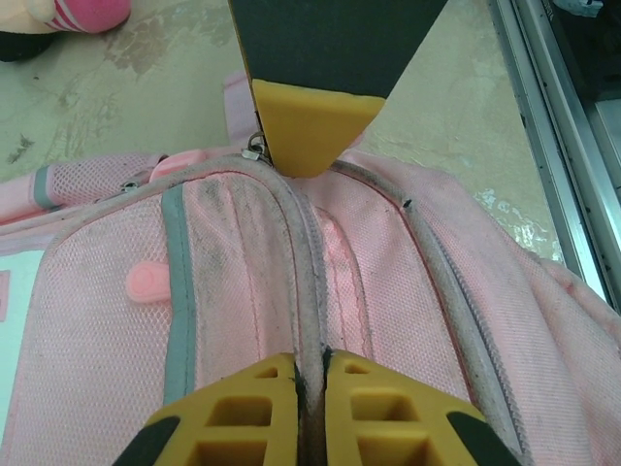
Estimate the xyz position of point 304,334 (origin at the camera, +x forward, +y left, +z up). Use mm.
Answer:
(86, 1, -24)

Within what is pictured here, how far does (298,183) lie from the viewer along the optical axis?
0.13m

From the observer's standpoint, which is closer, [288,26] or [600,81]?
[288,26]

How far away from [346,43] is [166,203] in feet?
0.26

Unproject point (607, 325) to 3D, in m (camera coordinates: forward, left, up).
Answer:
(0.131, -0.105, -0.033)

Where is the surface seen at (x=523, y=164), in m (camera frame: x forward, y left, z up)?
(0.246, -0.142, 0.043)

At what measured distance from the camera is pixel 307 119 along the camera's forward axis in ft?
0.34

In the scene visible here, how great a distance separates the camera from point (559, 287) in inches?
4.98

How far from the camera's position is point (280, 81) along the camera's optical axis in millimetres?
96

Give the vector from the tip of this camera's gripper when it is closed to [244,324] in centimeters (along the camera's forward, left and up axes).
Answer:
(1.4, 1.9, 0.8)

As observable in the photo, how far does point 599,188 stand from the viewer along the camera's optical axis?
230 millimetres

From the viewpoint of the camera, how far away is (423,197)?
0.441ft

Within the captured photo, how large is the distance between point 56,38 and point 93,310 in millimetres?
436

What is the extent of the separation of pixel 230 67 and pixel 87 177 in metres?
0.17

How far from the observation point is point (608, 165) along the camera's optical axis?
236mm

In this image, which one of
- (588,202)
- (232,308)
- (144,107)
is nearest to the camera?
(232,308)

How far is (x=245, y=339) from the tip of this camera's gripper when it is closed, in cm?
2.2

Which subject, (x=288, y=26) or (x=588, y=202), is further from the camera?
(x=588, y=202)

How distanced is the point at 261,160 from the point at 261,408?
0.247ft

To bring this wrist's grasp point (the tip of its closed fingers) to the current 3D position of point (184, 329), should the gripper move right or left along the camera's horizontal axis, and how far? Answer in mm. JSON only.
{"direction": "left", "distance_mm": 37}

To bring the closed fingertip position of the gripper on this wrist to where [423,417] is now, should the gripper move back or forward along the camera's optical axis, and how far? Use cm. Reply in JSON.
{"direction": "back", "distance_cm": 3.2}

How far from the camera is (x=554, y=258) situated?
8.53 inches

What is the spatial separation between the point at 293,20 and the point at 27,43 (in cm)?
44.9

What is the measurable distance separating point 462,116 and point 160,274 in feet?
0.78

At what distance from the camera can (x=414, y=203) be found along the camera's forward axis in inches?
4.84

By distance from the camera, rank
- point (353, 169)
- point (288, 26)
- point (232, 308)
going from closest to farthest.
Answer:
point (288, 26) < point (232, 308) < point (353, 169)
